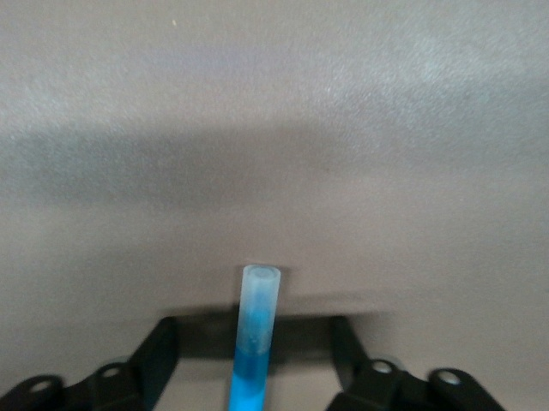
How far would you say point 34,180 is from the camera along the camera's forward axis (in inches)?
5.03

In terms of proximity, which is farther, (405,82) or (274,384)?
(274,384)

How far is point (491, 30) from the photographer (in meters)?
0.114

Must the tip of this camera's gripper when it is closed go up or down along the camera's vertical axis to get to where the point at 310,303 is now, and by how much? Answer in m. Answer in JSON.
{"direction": "up", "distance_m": 0.019}

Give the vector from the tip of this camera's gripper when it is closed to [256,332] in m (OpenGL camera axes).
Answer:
(0.003, 0.010, 0.034)

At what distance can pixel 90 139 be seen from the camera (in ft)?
0.406

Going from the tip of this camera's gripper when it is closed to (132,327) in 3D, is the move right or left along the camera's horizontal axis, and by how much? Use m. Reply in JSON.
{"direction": "left", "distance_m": 0.052}

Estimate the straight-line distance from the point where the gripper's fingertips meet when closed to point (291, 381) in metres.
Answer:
0.030

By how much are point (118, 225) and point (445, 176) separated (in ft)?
0.424

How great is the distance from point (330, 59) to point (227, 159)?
0.052 meters

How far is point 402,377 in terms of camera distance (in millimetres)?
109

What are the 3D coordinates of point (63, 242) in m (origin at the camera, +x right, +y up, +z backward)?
(-0.087, -0.015, -0.134)

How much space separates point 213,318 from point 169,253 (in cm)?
3.4

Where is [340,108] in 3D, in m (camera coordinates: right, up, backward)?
(0.023, 0.036, -0.121)

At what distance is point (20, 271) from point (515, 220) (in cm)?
20.3

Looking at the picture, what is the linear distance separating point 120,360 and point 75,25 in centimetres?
13.6

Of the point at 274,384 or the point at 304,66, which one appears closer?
the point at 304,66

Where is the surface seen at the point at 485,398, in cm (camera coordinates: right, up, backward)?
(5.8, -5.3, -9.1)

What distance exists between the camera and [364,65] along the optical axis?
117mm

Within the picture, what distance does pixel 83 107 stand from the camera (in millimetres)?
121

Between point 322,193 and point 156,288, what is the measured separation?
3.12 inches

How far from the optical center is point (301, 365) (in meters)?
0.147

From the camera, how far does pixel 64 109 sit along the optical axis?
0.121 m

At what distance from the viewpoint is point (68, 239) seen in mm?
134
